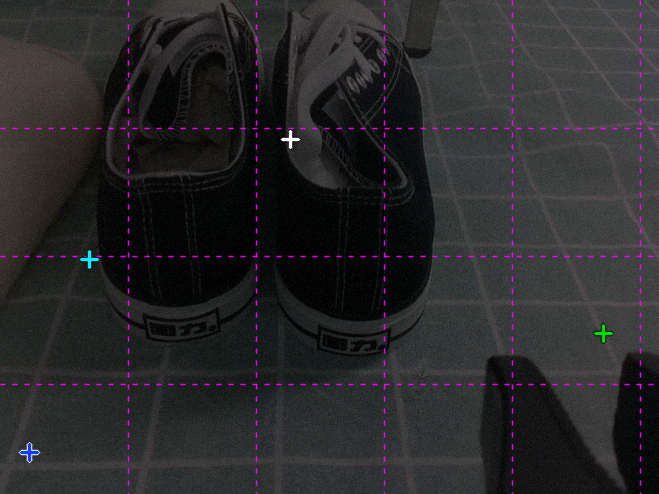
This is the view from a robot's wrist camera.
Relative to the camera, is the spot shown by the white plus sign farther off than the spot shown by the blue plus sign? Yes.
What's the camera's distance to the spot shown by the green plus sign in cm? 28.8 centimeters.
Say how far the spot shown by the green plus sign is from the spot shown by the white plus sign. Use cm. 16.7 centimeters.
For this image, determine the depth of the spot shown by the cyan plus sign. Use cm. 28.5 centimeters.
